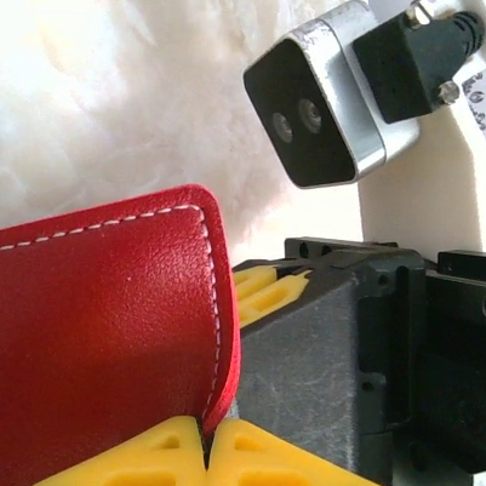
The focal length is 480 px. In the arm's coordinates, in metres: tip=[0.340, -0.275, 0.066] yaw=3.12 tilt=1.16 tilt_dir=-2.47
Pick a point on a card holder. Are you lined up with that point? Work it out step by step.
Card holder: at (53, 362)
Where the gripper would land if it went straight down: (27, 423)
Gap right in the image ≈ -0.023 m, ignoring height (the point only appears right of the landing spot because of the viewpoint)
Gap up in the image ≈ 0.015 m
Image right, in the arm's axes = (cos(yaw), sin(yaw)) = (cos(3.12), sin(3.12)) = (-1.000, 0.022)
Image up, in the arm's axes = (-sin(yaw), cos(yaw)) = (-0.022, -1.000)
Move = gap right · image right + gap up · image up = -0.023 · (-1.000, 0.022) + 0.015 · (-0.022, -1.000) = (0.023, -0.016) m
New position = tip + move = (0.340, -0.275) + (0.023, -0.016) = (0.363, -0.291) m
Distance to move = √(0.023² + (-0.016)²) = 0.028 m
Lined up (within 0.02 m)? 0.028 ≥ 0.02, so no
